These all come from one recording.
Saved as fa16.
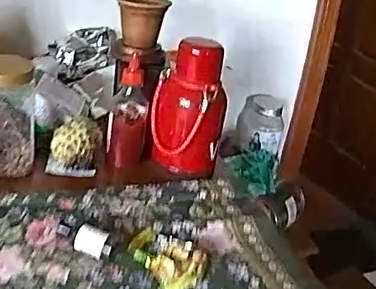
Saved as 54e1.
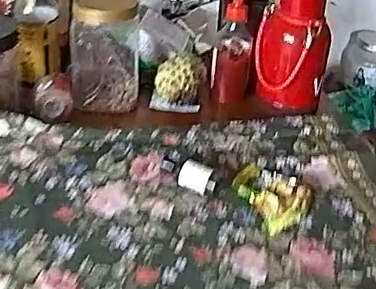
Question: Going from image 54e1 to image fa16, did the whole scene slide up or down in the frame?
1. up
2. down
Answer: 2. down

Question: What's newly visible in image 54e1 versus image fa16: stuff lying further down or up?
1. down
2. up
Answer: 1. down

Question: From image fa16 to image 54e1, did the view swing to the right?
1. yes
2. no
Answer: 2. no

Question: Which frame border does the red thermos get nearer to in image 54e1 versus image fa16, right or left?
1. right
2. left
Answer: 1. right

